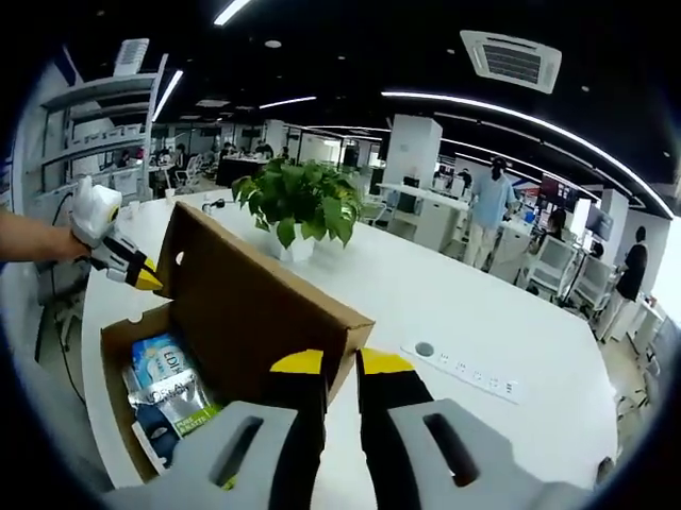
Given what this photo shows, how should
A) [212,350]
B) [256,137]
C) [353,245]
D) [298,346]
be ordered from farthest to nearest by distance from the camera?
[256,137]
[353,245]
[212,350]
[298,346]

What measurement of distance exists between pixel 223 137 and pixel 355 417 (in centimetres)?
732.8

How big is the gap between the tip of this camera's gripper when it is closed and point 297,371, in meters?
0.053

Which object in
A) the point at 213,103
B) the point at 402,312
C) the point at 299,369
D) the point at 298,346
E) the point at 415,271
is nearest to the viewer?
the point at 299,369

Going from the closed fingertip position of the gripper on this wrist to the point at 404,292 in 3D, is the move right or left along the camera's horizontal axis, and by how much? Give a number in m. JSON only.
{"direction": "right", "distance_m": 0.160}

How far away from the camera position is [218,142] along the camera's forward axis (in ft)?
17.844

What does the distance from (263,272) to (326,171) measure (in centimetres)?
49.8

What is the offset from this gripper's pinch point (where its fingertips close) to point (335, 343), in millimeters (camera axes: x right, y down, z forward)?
(-14, -7, -18)

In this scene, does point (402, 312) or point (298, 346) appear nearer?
point (298, 346)

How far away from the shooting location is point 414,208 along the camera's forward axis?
4845 millimetres

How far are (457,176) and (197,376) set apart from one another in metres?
5.722

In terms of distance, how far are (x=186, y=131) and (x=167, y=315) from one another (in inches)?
279.13

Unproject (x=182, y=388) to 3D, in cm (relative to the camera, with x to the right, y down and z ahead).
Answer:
(-19.9, 17.2, 18.7)

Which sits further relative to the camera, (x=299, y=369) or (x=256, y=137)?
(x=256, y=137)

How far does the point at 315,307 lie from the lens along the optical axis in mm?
120

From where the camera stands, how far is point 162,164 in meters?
3.841

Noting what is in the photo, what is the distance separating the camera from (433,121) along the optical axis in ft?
15.079

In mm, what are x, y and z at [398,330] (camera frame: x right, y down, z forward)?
(120, 170, 446)

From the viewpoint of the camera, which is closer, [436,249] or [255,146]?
[436,249]

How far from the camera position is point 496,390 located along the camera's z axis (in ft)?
0.949

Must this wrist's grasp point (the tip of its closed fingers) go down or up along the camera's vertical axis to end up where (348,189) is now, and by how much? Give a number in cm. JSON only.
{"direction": "up", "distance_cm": 22.3}

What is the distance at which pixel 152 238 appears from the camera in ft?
2.087

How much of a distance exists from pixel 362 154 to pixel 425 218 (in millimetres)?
3730

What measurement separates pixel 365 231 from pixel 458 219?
2.732m

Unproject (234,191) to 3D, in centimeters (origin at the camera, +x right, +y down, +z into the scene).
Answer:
(-30.3, -16.9, 56.9)

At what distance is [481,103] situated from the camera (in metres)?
2.576

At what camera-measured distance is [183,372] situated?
0.691 ft
